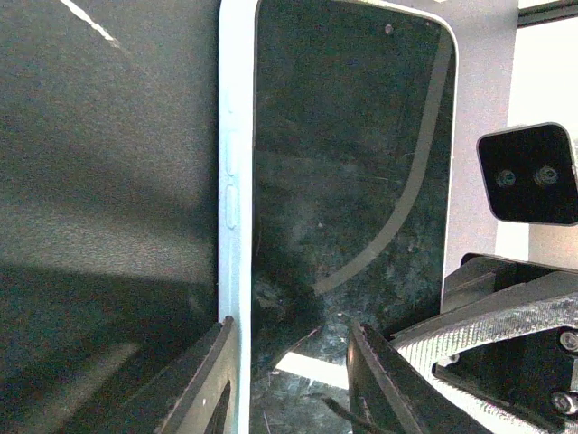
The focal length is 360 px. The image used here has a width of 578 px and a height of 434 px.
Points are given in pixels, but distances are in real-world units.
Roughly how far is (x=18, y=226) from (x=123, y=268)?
2.2 cm

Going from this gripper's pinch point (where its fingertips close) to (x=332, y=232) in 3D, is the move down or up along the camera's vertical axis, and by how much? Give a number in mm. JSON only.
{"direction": "up", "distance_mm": 29}

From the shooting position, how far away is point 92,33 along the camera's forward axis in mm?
71

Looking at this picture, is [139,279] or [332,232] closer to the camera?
[139,279]

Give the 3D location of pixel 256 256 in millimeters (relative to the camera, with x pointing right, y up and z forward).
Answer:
(-10, -10, 100)

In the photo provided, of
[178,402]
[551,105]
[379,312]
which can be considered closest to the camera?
[178,402]

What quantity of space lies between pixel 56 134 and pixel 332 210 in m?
0.07

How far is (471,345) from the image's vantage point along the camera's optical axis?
0.383ft

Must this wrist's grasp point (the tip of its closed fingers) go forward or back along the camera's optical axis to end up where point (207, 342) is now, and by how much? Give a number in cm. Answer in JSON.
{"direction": "back", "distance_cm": 1.8}

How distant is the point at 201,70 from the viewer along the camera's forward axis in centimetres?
9.3

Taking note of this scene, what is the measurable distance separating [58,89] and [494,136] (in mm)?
162

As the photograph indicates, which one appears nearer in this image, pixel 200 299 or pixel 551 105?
pixel 200 299

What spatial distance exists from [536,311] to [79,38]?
0.15 metres

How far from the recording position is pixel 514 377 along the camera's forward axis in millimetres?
137

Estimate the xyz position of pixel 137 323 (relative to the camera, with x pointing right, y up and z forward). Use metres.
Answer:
(-0.036, -0.025, 0.084)

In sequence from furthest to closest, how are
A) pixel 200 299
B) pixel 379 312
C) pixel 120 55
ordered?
pixel 379 312 > pixel 200 299 > pixel 120 55

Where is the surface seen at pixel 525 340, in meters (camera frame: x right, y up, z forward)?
(0.088, -0.045, 0.131)

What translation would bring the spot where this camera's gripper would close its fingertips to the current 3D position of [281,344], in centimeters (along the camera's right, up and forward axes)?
(-0.3, -0.4, 0.9)

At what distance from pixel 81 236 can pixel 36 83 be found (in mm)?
30

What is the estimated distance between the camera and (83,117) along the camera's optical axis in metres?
0.07

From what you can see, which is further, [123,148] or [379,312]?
[379,312]

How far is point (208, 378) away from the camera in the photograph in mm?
67

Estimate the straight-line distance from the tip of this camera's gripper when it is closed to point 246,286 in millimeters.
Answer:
20

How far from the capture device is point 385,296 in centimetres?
12.2

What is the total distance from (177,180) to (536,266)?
146 millimetres

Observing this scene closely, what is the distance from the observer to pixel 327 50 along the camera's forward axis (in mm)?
104

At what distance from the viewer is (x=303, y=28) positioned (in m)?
0.10
